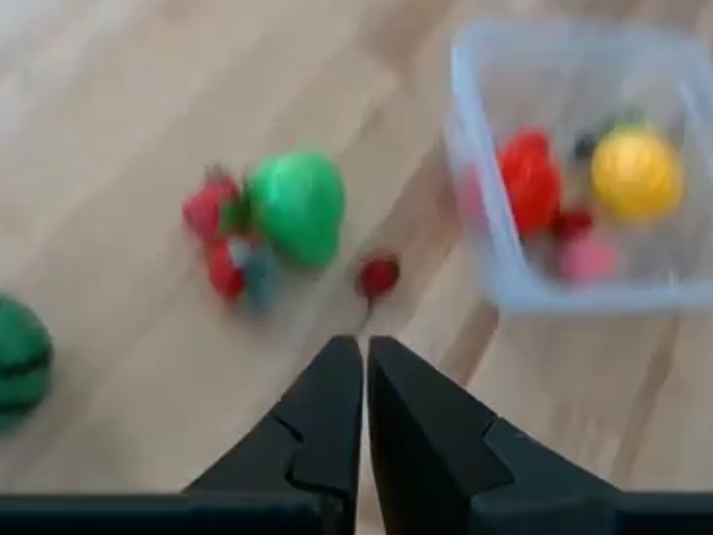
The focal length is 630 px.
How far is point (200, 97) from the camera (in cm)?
37.4
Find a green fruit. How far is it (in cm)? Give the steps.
Position in the image: (297, 194)
Opposite edges: (296, 154), (296, 264)
Apparent size = 264 - 154 = 110 px
Real size ≈ 5.7 cm
Depth = focal length · real size / apparent size = 630 · 5.7 / 110 = 32.6 cm
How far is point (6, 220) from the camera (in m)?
0.322
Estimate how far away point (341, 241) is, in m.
0.357
